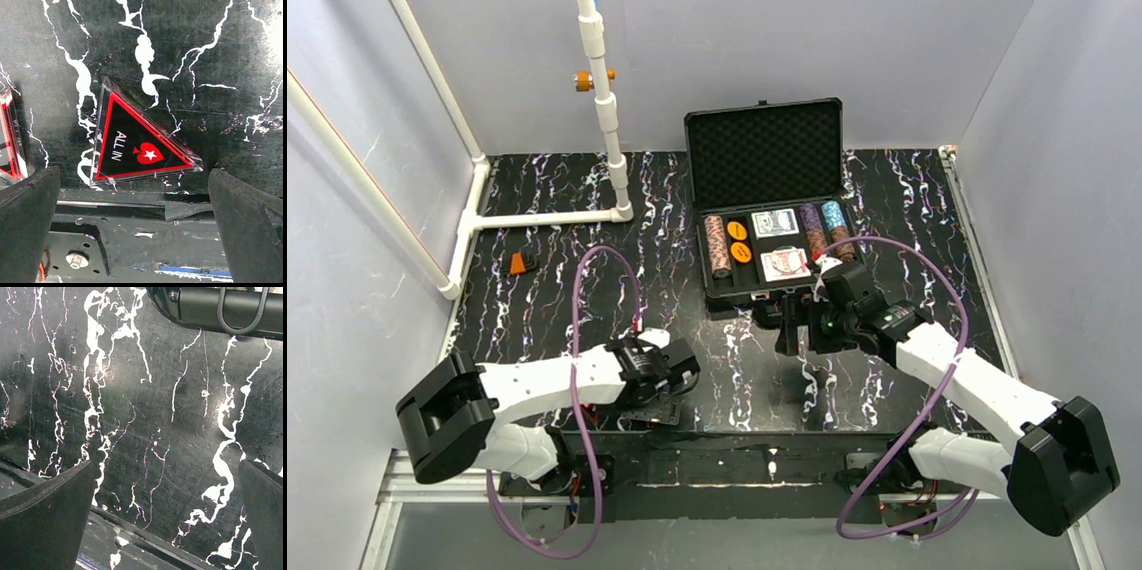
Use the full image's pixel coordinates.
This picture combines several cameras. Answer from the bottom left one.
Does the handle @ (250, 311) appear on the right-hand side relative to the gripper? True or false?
True.
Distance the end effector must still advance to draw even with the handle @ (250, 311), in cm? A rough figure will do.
8 centimeters.
